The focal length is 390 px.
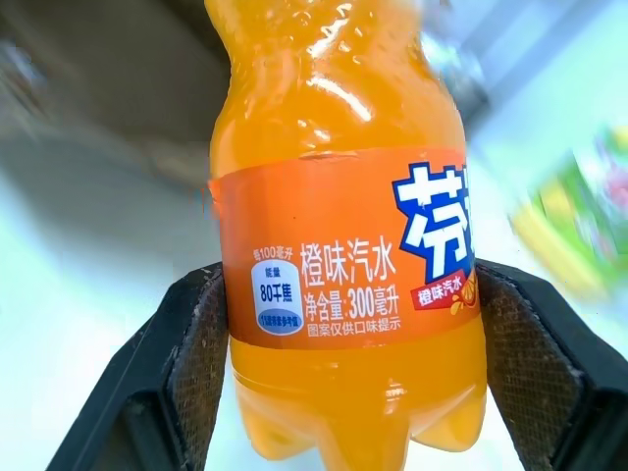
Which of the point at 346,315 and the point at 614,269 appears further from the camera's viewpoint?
the point at 614,269

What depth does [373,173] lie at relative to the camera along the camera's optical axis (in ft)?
0.234

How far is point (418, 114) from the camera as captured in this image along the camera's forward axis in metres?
0.078

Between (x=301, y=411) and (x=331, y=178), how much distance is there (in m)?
0.045

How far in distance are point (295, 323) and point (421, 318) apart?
24 mm

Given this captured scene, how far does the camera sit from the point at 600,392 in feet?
0.182

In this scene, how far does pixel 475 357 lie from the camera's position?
78mm

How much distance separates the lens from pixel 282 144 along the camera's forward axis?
0.075 meters

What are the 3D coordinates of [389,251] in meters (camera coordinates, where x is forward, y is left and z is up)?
(0.071, -0.015, -0.003)

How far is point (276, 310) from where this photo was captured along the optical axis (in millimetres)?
75

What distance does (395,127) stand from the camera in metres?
0.074

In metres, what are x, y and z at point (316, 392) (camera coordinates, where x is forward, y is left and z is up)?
(0.073, -0.002, -0.030)

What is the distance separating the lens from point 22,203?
0.205 meters

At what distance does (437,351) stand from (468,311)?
0.45 inches

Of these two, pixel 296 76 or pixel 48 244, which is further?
pixel 48 244

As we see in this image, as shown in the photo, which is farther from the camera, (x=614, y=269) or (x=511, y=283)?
(x=614, y=269)

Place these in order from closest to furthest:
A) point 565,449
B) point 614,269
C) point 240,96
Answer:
1. point 565,449
2. point 240,96
3. point 614,269

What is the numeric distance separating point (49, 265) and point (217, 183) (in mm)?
154

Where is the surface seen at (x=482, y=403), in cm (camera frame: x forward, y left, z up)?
(8.5, -3.9, -3.8)

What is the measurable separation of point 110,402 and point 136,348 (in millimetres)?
10

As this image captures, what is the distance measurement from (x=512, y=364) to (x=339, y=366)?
0.034 metres

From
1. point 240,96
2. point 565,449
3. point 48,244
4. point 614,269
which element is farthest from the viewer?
point 614,269

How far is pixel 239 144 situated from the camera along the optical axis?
3.22 inches
